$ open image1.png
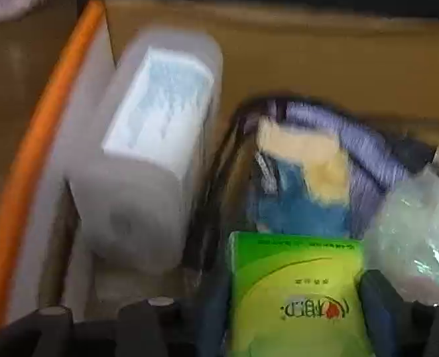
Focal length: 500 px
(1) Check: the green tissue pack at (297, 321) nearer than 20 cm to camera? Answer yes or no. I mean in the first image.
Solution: Yes.
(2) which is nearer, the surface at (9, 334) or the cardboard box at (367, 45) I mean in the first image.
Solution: The surface at (9, 334).
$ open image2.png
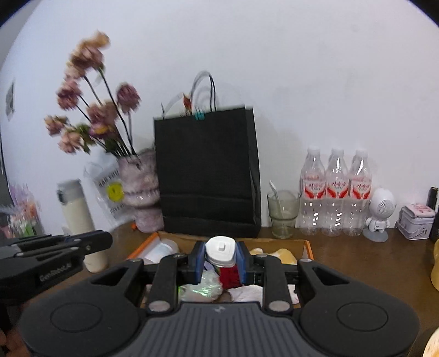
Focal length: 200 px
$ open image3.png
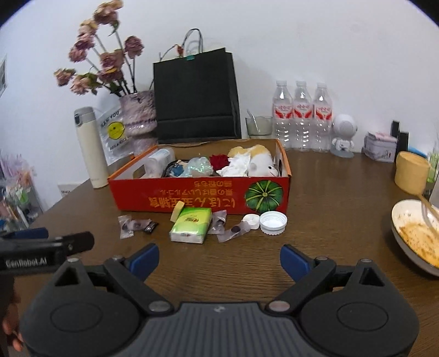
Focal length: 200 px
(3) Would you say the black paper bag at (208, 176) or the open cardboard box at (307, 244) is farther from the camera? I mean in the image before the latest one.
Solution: The black paper bag.
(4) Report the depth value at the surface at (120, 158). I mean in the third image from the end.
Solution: 16.3 cm.
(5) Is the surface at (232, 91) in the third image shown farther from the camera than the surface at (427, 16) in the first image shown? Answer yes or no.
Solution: Yes.
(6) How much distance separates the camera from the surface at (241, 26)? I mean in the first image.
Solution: 22.0 cm.
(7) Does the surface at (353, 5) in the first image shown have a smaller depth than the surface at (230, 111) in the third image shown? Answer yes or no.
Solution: Yes.
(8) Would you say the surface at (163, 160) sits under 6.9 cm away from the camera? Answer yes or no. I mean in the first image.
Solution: No.
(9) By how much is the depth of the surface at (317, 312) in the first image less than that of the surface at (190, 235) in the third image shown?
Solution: 15.3 cm.
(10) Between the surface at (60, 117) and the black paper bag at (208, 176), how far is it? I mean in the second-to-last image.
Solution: 50.8 cm.
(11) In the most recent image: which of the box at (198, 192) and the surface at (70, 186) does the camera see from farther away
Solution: The surface at (70, 186).
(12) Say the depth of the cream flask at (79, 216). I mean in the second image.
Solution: 36.9 cm.
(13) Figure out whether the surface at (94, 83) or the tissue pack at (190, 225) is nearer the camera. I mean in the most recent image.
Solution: The tissue pack at (190, 225).
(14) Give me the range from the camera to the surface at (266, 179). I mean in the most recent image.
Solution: 28.7 cm.
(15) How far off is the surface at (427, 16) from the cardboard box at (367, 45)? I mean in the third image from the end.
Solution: 10.4 cm.
